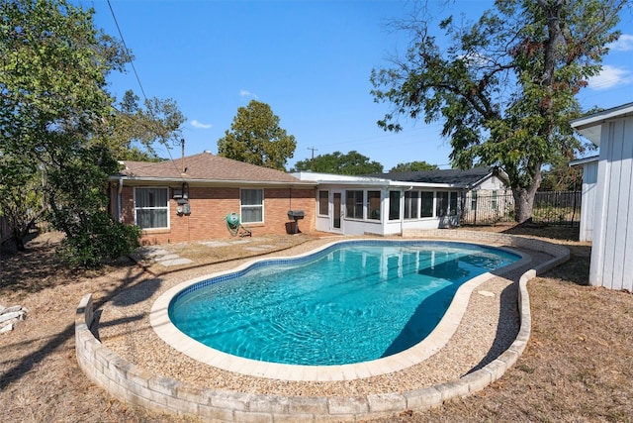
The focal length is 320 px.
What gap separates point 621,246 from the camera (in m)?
5.72

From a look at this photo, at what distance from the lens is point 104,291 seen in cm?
661

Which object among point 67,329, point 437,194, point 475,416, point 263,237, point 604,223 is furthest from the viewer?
point 437,194

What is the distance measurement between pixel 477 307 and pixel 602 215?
292 cm

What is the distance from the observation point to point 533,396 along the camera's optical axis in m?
3.05

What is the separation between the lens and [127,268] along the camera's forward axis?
8.48 m

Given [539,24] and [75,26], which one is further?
[539,24]

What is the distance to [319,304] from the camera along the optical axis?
7.01m

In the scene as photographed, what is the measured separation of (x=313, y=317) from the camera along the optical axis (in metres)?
6.29

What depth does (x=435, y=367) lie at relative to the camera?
12.5ft

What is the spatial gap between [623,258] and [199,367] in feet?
23.7

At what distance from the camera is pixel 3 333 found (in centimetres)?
482

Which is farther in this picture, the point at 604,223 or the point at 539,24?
the point at 539,24

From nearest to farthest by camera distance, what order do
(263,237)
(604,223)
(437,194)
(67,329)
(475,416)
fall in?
(475,416), (67,329), (604,223), (263,237), (437,194)

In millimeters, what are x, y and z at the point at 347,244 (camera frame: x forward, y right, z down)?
(13445, 1309, 1372)

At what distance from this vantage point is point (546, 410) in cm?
285

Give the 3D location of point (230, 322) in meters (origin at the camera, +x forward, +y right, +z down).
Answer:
(5.99, -1.60, 2.07)

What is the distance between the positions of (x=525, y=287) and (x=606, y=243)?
1614 millimetres

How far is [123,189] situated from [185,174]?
2.21 meters

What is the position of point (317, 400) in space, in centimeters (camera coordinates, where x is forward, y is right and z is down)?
(279, 1, 165)

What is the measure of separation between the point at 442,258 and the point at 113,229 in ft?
34.4

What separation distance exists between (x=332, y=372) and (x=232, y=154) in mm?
33553
